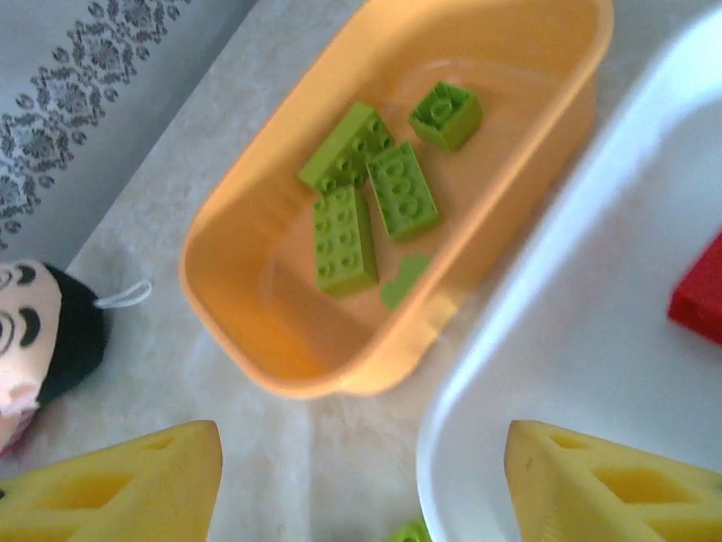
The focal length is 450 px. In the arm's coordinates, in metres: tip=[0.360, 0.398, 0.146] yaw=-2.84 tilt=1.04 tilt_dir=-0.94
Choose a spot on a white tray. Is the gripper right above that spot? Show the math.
White tray: at (530, 363)
Going straight down, the gripper lands at: (499, 480)
Offset right in the picture: about 0.022 m
Offset up in the picture: about 0.046 m
Picture right, in the arm's axes = (cos(yaw), sin(yaw)) = (cos(-2.84), sin(-2.84)) = (-0.955, -0.297)
Picture up, in the arm's axes = (-sin(yaw), cos(yaw)) = (0.297, -0.955)
Move = offset right * picture right + offset up * picture up = 0.022 * (-0.955, -0.297) + 0.046 * (0.297, -0.955) = (-0.007, -0.050) m
Goal = tip + move = (0.360, 0.398) + (-0.007, -0.050) = (0.353, 0.348) m
Distance to move = sqrt((-0.007)^2 + (-0.050)^2) = 0.050 m
Lined up (within 0.02 m)? 0.050 >= 0.02, so no
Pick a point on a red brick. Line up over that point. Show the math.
Red brick: at (700, 291)
Going straight down, the gripper lands at: (499, 480)
Offset right in the picture: about 0.086 m
Offset up in the picture: about 0.057 m
Picture right, in the arm's axes = (cos(yaw), sin(yaw)) = (cos(-2.84), sin(-2.84)) = (-0.955, -0.297)
Picture up, in the arm's axes = (-sin(yaw), cos(yaw)) = (0.297, -0.955)
Move = offset right * picture right + offset up * picture up = 0.086 * (-0.955, -0.297) + 0.057 * (0.297, -0.955) = (-0.065, -0.080) m
Goal = tip + move = (0.360, 0.398) + (-0.065, -0.080) = (0.295, 0.318) m
Distance to move = sqrt((-0.065)^2 + (-0.080)^2) = 0.103 m
Lined up already (within 0.02 m)? 0.103 >= 0.02, so no
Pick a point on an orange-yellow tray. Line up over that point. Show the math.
Orange-yellow tray: at (282, 350)
Going straight down, the gripper lands at: (499, 480)
Offset right in the picture: about -0.105 m
Offset up in the picture: about 0.068 m
Picture right, in the arm's axes = (cos(yaw), sin(yaw)) = (cos(-2.84), sin(-2.84)) = (-0.955, -0.297)
Picture up, in the arm's axes = (-sin(yaw), cos(yaw)) = (0.297, -0.955)
Move = offset right * picture right + offset up * picture up = -0.105 * (-0.955, -0.297) + 0.068 * (0.297, -0.955) = (0.120, -0.034) m
Goal = tip + move = (0.360, 0.398) + (0.120, -0.034) = (0.480, 0.364) m
Distance to move = sqrt(0.120^2 + (-0.034)^2) = 0.125 m
Lined up already (within 0.02 m)? 0.125 >= 0.02, so no
